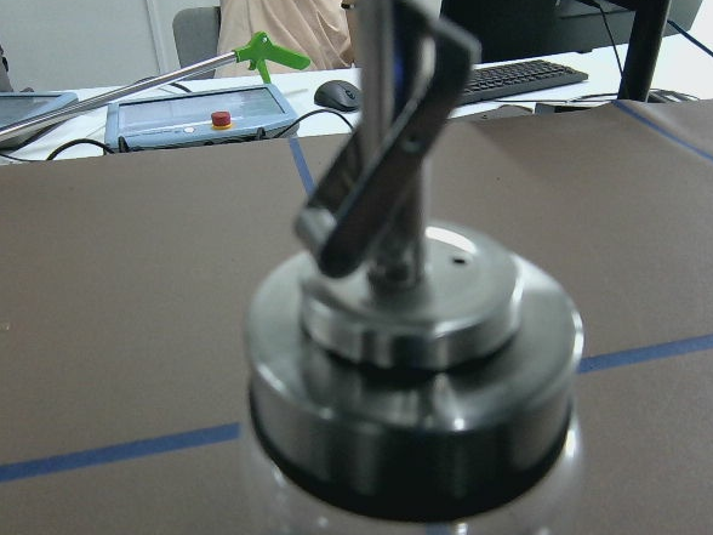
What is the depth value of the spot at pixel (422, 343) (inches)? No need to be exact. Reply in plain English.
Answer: Measured from the camera, the spot at pixel (422, 343) is 6in away.
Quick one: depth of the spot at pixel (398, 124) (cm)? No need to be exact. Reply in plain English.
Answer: Seen from the camera, the spot at pixel (398, 124) lies at a depth of 15cm.
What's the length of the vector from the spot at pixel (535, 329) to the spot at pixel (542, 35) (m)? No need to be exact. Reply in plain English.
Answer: A straight line from the spot at pixel (535, 329) to the spot at pixel (542, 35) would be 0.71m long.
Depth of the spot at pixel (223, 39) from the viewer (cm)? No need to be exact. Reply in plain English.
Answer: The range from the camera to the spot at pixel (223, 39) is 144cm.
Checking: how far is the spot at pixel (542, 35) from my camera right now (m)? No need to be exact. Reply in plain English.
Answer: The z-distance from the camera to the spot at pixel (542, 35) is 0.78m.
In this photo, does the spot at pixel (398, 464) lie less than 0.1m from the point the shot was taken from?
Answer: no
